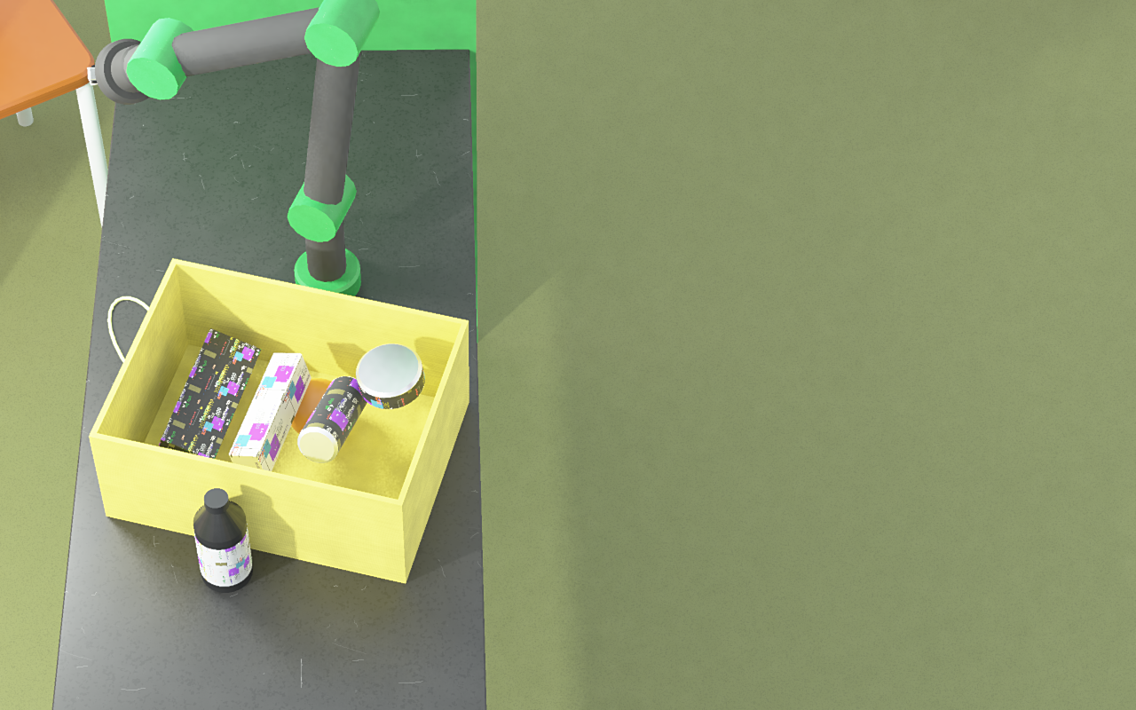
[request] In this picture, how far from the camera is the spot at pixel <304, 262>?
a: 10.9 feet
b: 6.5 feet
[reply] a
[request] The bottle at pixel <223, 542> is how far from the camera?
a: 9.6 feet
b: 4.4 feet
[reply] a
[request] Check whether the distance from the camera to the spot at pixel <1014, 442> exceeds 8 feet.
a: No
b: Yes
[reply] b
[request] 5 feet: is the box at pixel <210, 396> farther than that from the camera?
a: Yes
b: No
[reply] a
[request] Which object has the greater depth, the spot at pixel <369, 125> or the can at pixel <332, 421>?
a: the spot at pixel <369, 125>
b: the can at pixel <332, 421>
[reply] a
